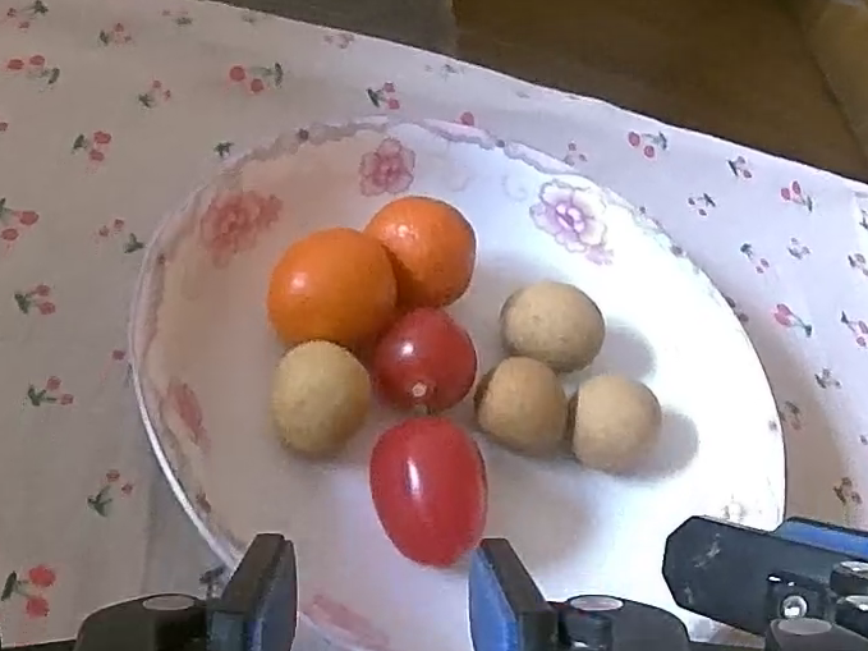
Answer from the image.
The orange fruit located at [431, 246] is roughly 2.6 cm across.
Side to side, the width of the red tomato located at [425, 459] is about 2.7 cm.
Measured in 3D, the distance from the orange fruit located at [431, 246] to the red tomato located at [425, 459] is 6.9 cm.
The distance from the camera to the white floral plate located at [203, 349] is 24.4 cm.
